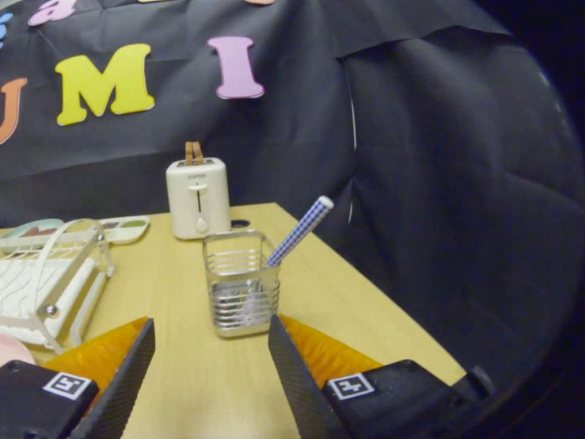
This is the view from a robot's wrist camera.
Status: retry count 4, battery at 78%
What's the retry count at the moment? The retry count is 4.
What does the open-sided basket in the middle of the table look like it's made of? It looks like it's made of shiny metal.
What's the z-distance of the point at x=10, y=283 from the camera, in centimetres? 20.9
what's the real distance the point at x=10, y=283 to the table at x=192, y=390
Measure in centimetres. 38.6
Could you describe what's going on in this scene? A gripper with two orange-padded fingers is facing a light wood-coloured table that holds a metal utensil basket, a white toaster and a white rack. A patterned blue and white handle sticks out of the basket. Behind the table hangs a dark cloth-like backdrop decorated with colourful letters.
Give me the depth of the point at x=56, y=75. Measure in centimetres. 44.2
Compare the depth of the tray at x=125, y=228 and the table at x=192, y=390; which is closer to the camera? table
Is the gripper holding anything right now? No, its fingers are open and nothing is between them.
